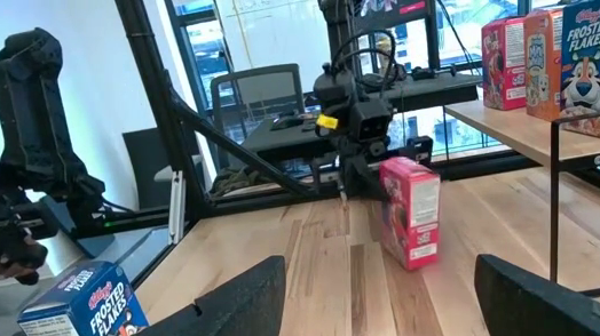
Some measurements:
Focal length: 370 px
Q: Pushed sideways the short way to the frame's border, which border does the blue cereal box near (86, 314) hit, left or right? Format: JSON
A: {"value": "left"}
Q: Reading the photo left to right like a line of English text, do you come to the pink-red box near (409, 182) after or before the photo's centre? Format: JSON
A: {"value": "after"}
